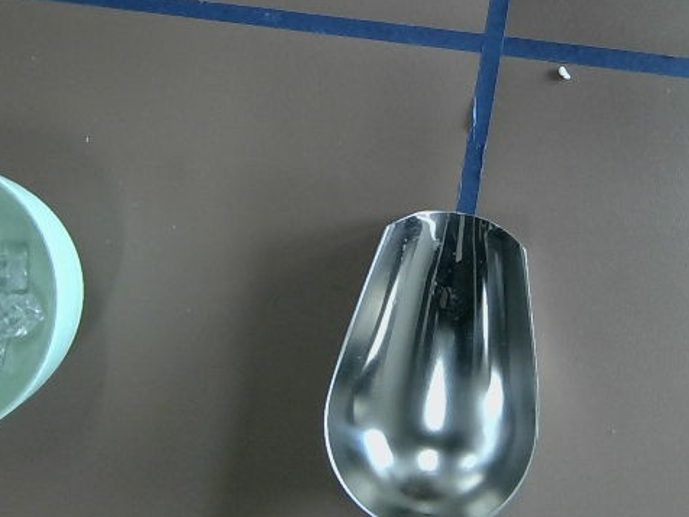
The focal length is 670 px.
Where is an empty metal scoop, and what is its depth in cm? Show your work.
Pixel: (433, 390)
Edge pixels: (341, 345), (537, 403)
Apparent span = sqrt((537 - 341)^2 + (403 - 345)^2) = 204 px
True span: about 9.8 cm
Depth = focal length * true span / apparent span = 670 * 9.8 / 204 = 32.2 cm
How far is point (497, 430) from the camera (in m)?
0.32
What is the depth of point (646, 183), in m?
0.34
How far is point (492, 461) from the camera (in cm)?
31.3
